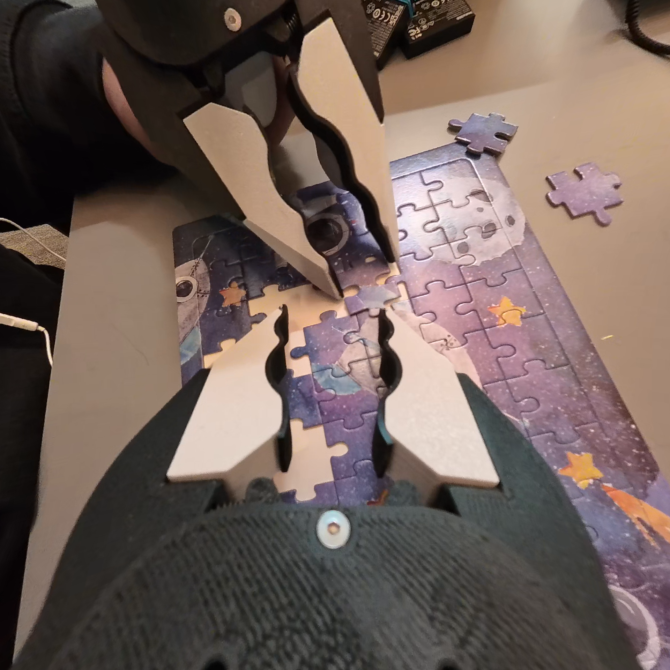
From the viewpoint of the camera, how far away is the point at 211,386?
8.5 centimetres

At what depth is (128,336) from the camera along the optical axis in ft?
0.585

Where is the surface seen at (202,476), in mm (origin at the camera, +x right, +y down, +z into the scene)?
(-29, 31, 62)

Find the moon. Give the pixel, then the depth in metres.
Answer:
[486, 221], 0.164 metres

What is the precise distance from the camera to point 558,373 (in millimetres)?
136

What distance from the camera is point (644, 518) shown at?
11.6 centimetres

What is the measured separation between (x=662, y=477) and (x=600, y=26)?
28.3cm

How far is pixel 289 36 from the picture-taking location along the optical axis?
4.26 inches

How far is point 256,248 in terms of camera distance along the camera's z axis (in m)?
0.182

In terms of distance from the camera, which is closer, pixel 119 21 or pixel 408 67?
pixel 119 21

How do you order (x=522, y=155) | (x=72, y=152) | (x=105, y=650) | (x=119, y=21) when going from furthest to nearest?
(x=72, y=152), (x=522, y=155), (x=119, y=21), (x=105, y=650)

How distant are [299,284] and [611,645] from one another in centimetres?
16.2

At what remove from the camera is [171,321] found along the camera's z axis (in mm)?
177

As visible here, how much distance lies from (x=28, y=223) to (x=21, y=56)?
118 millimetres

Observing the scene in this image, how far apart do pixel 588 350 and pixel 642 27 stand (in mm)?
230

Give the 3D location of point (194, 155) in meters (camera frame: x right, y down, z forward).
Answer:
(-0.057, -0.072, 0.113)

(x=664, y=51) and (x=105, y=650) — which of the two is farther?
(x=664, y=51)

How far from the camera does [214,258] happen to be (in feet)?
0.607
